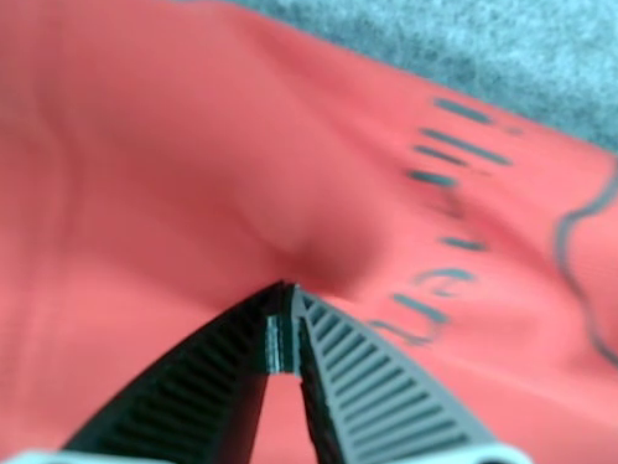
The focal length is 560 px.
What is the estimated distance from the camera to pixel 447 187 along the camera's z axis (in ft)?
0.426

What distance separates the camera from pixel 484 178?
0.130m

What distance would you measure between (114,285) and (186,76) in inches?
2.14

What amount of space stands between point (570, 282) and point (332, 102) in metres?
0.071

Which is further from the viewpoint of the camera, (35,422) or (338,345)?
(35,422)

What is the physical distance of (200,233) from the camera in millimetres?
133

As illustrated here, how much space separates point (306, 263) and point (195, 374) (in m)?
0.046

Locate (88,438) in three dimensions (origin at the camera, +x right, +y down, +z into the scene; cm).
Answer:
(-3.1, 2.9, 8.1)

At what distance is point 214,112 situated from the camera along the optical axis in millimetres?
120

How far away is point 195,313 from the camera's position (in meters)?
0.139

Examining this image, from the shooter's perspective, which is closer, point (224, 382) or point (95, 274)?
point (224, 382)

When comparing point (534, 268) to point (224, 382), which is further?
point (534, 268)

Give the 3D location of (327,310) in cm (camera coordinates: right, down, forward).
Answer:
(0.4, 1.5, 11.1)

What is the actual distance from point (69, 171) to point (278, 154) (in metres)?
0.048

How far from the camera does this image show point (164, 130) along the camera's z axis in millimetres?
121

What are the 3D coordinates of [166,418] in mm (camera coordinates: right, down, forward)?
(-22, 28, 86)

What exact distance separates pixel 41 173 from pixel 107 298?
33 mm

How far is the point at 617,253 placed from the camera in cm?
13.4

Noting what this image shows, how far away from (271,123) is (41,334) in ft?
0.254

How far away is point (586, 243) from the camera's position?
133mm

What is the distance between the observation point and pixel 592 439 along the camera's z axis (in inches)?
5.90
